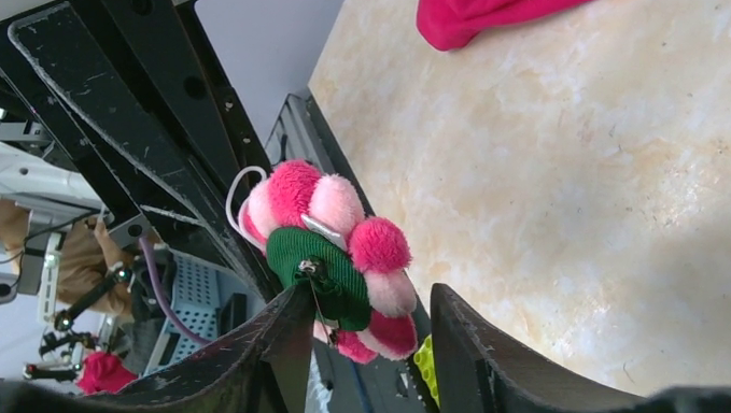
From the viewpoint of this photo, the point at (472, 17) is 35.1 centimeters away.
In camera coordinates, the point at (579, 352) has a depth of 23.7 centimeters.
The z-distance from the camera to the point at (485, 362) is 8.1 centimeters.
The distance between the lens and the point at (213, 150) is 17.0 centimeters.
The picture puts the point at (103, 383) at a depth of 254.3 centimeters.
The z-distance from the camera to the point at (600, 242) is 24.2 centimeters.
The scene depth at the point at (385, 302) is 13.0 centimeters.
